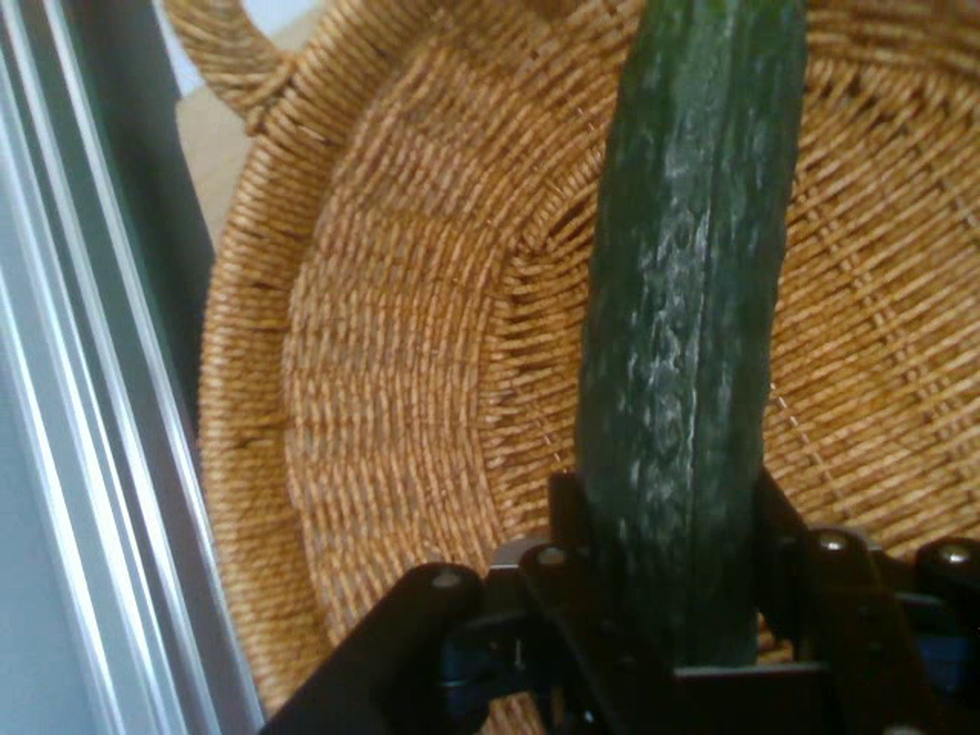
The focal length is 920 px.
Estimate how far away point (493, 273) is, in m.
0.258
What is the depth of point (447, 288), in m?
0.256
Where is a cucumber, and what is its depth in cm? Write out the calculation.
Location: (695, 184)
Endpoints: (587, 320), (769, 335)
Span in pixels = √((769 − 587)² + (335 − 320)²) = 183 px
True span ≈ 3.1 cm
Depth = focal length × true span / span in pixels = 920 × 3.1 / 183 = 15.6 cm
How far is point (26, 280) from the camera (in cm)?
42.3
